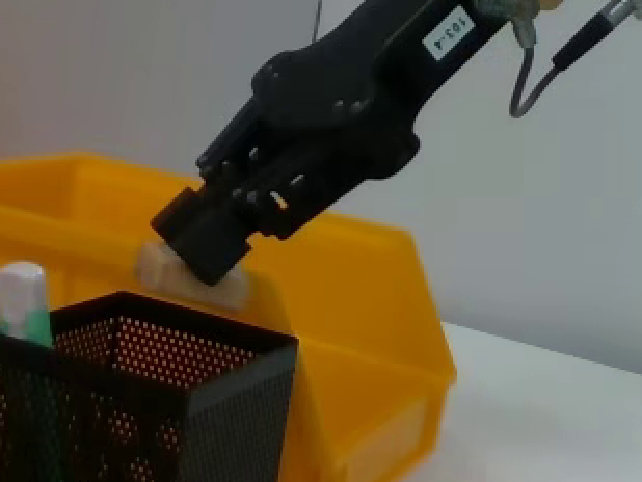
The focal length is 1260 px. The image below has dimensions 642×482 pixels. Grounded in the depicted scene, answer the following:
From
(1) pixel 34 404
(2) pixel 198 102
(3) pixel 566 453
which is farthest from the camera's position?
(2) pixel 198 102

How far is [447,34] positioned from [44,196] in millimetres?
264

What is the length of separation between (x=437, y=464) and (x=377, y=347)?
0.283ft

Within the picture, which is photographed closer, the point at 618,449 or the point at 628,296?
the point at 618,449

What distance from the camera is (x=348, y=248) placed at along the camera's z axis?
0.581 metres

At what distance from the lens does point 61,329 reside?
0.425 metres

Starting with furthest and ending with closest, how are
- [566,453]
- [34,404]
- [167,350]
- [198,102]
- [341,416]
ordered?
[198,102] → [566,453] → [341,416] → [167,350] → [34,404]

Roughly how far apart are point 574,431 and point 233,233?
0.339 m

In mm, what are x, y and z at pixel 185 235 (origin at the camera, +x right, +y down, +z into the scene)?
(-46, -2, 441)

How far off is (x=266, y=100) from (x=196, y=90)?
383mm

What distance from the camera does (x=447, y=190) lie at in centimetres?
91.3

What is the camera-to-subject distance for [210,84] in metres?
0.817

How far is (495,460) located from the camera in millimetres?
651

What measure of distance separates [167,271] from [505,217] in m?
0.490

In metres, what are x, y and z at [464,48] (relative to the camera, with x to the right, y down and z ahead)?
(0.049, -0.066, 0.428)

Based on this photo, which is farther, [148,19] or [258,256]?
[148,19]

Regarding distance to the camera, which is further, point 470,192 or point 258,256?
point 470,192

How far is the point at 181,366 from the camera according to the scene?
0.446 m

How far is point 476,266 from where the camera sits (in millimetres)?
914

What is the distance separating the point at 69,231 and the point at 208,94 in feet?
1.115

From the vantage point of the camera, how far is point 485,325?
0.918 m

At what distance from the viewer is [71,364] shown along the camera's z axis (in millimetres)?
379

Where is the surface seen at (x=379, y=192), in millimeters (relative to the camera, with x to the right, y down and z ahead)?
(42, -36, 931)
